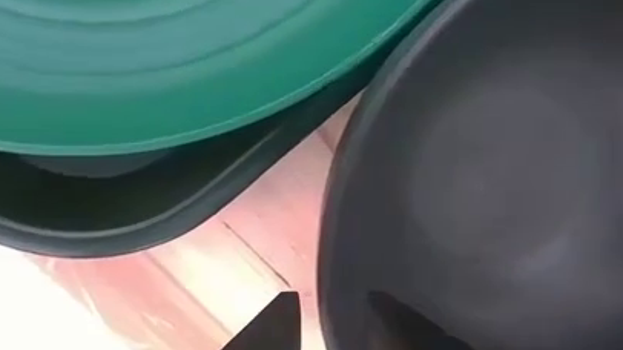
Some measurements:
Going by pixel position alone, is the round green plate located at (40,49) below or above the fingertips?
above
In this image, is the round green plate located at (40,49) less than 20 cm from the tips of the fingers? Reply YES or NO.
YES
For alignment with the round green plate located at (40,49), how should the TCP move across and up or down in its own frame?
left by 8.4 cm, up by 5.3 cm
